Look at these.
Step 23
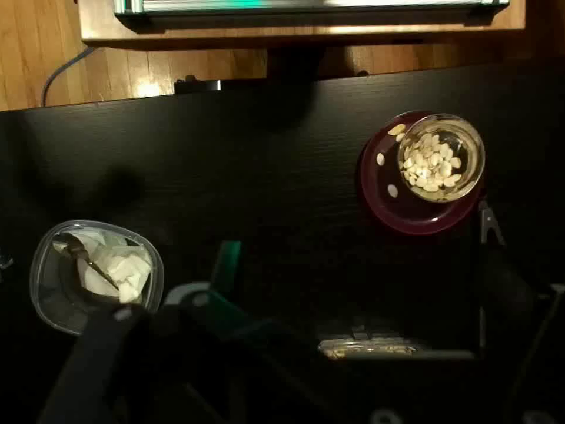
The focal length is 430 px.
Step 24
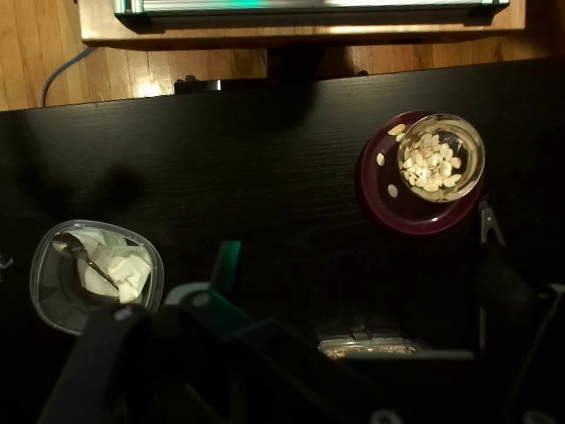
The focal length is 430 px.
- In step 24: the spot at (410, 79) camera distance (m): 0.649
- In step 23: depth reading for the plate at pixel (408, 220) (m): 0.653
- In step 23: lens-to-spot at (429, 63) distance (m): 1.275
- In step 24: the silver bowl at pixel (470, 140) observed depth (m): 0.597
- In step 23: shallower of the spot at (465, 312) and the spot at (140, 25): spot at (140, 25)
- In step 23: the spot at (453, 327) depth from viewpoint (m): 0.679
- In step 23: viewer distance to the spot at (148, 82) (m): 1.265
